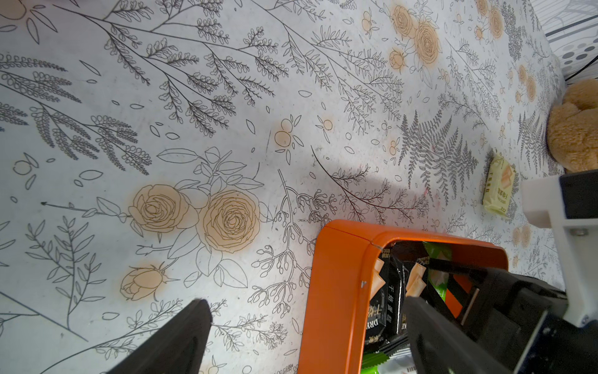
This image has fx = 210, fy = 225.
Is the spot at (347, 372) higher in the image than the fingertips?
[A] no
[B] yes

[A] no

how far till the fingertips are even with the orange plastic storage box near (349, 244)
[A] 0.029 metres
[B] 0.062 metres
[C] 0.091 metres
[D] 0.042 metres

[D] 0.042 metres

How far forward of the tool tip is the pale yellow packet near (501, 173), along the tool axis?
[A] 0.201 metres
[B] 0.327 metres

[A] 0.201 metres

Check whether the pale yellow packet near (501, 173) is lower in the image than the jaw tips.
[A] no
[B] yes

[A] no

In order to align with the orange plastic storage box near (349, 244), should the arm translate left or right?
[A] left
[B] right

[B] right

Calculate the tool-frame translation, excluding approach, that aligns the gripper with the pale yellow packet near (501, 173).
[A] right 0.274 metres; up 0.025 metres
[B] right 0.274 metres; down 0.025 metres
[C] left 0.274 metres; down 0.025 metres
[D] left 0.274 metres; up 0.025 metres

[B] right 0.274 metres; down 0.025 metres

